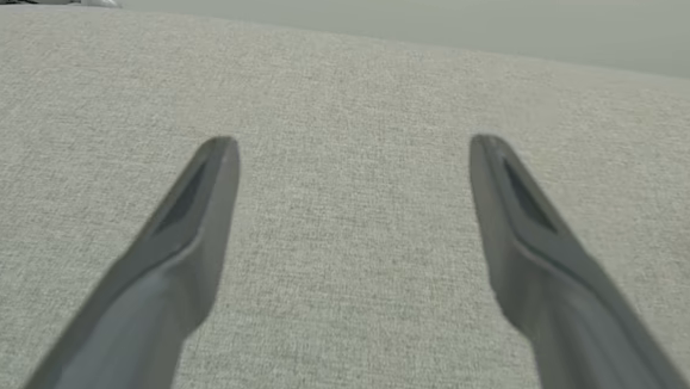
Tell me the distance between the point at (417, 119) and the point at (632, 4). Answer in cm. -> Looks like 42.4 centimeters.
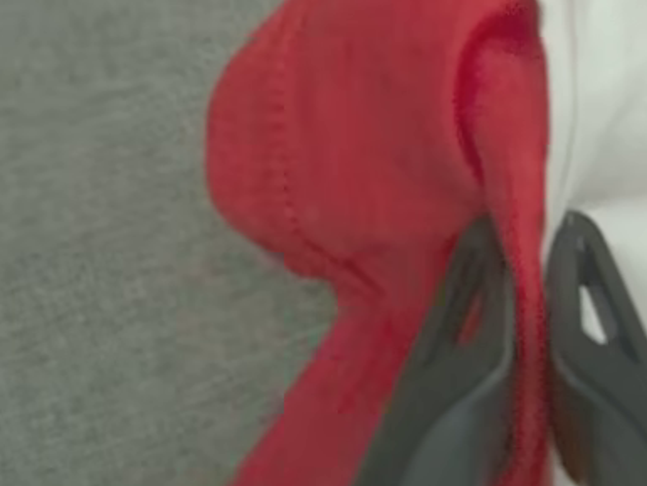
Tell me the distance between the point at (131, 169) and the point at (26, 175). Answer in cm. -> Looks like 2.0 centimeters.
